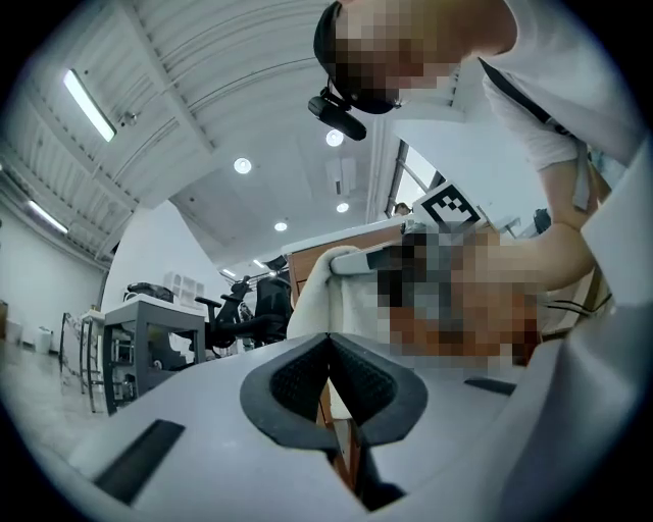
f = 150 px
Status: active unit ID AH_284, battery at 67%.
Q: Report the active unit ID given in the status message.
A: AH_284
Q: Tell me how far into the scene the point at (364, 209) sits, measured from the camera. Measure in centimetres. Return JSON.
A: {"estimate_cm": 742}
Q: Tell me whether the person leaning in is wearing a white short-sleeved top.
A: Yes, the person is wearing a white short-sleeved top.
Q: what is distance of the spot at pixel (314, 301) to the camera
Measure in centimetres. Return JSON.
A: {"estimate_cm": 17}
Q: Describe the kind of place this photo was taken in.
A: A large indoor workspace or lab
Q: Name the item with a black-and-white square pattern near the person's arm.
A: It is a fiducial marker, a printed black-and-white tag.
